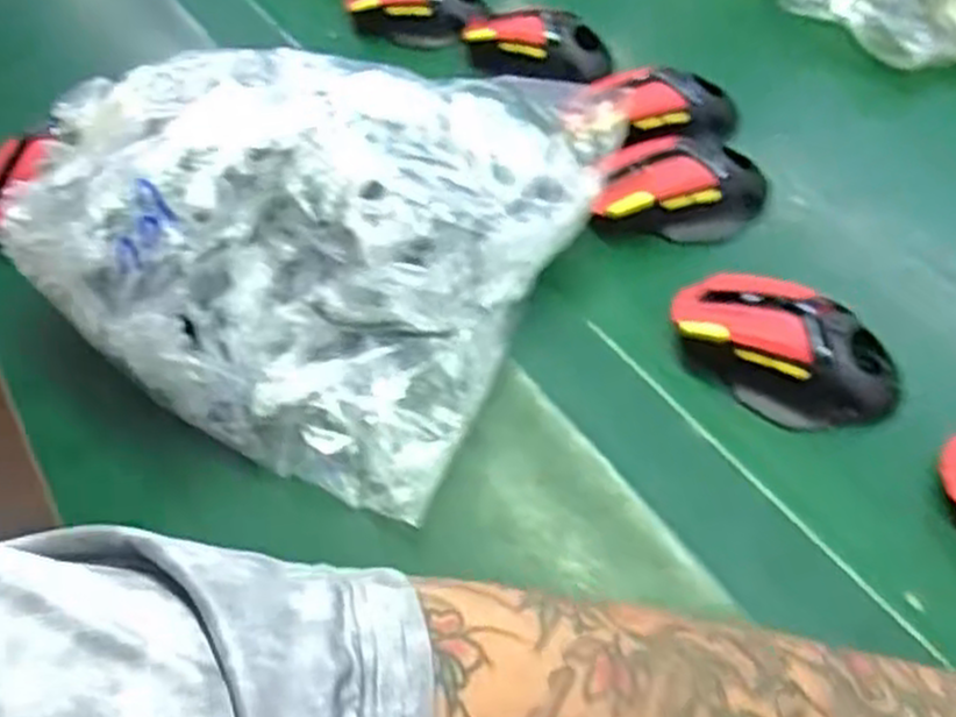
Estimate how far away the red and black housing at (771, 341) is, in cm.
49.8
